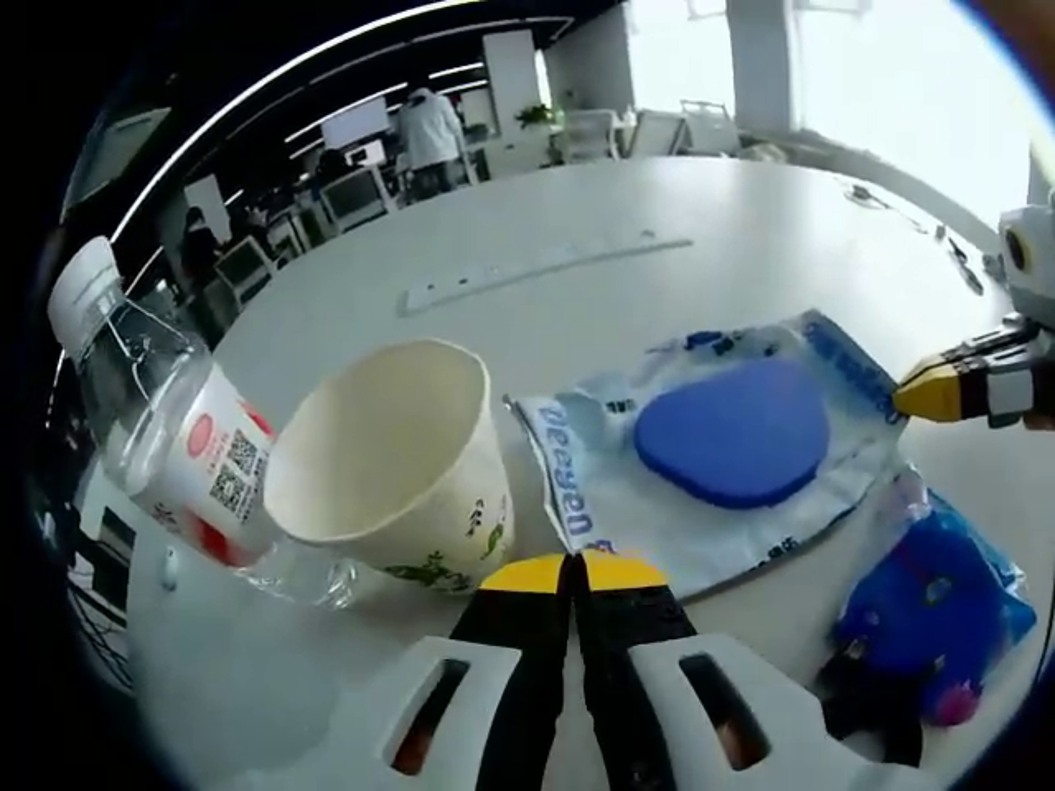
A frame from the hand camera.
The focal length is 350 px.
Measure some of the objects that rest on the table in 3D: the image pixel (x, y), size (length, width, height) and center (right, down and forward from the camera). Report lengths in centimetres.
- white paper cup: [393, 465], [7.1, 6.6, 7.9], [-3.7, 3.6, 11.5] cm

